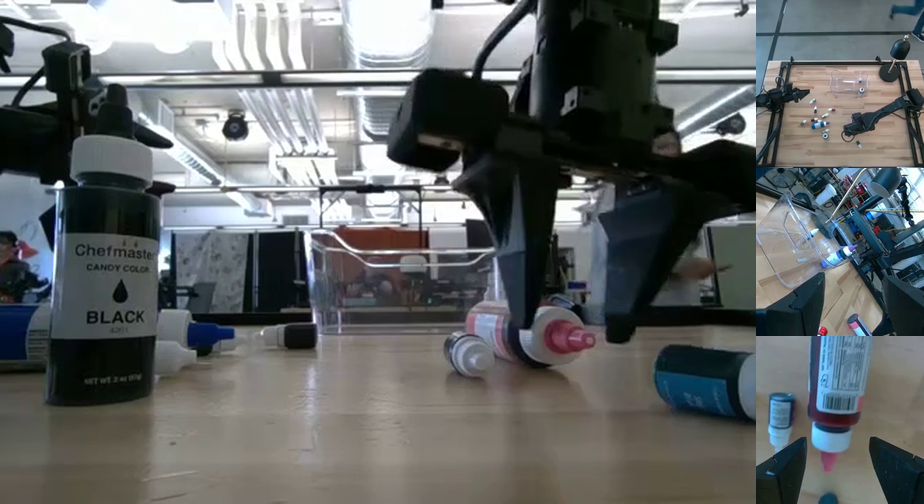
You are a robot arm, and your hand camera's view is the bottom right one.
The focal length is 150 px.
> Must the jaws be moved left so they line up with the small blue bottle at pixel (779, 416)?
Yes.
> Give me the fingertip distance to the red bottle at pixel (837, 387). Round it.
2 in.
